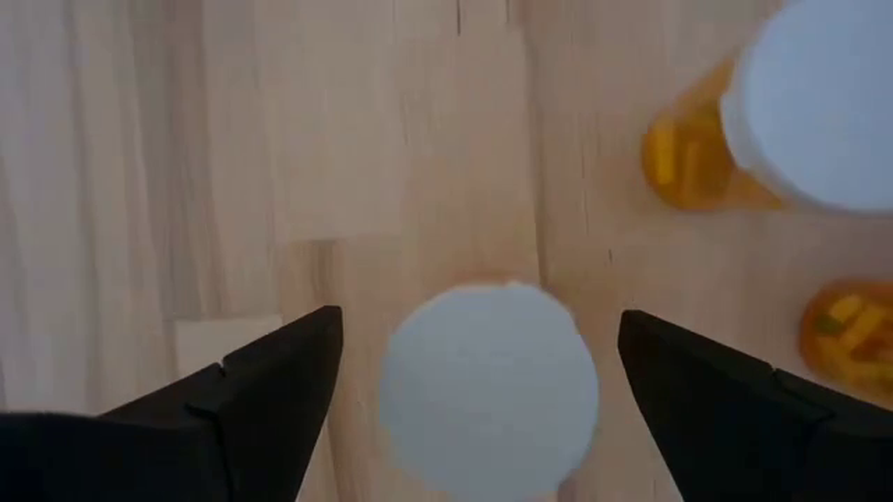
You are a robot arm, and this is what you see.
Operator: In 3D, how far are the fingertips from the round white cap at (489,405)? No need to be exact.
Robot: about 1in
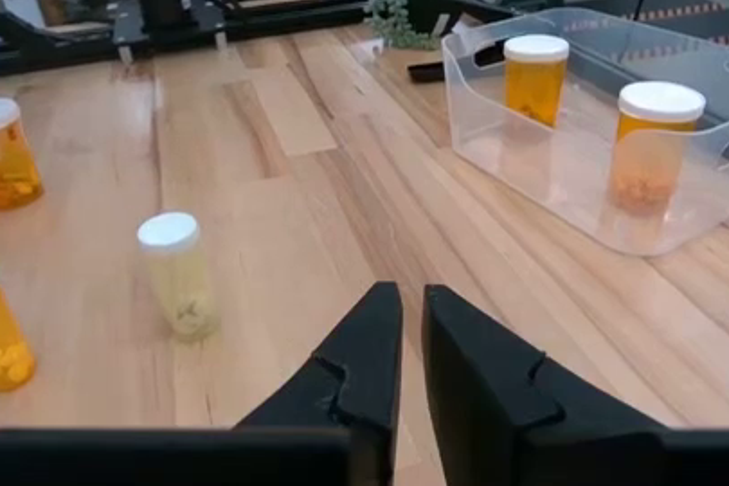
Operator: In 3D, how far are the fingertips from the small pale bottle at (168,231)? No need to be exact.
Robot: about 8in
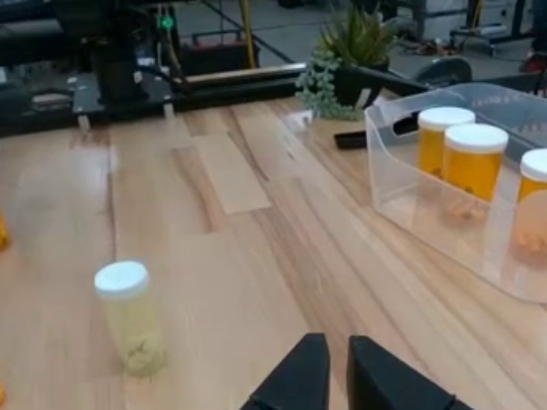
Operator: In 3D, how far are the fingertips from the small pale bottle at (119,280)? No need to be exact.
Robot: about 7in
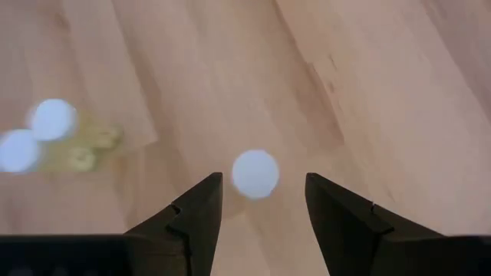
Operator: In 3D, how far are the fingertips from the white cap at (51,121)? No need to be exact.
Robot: about 5in
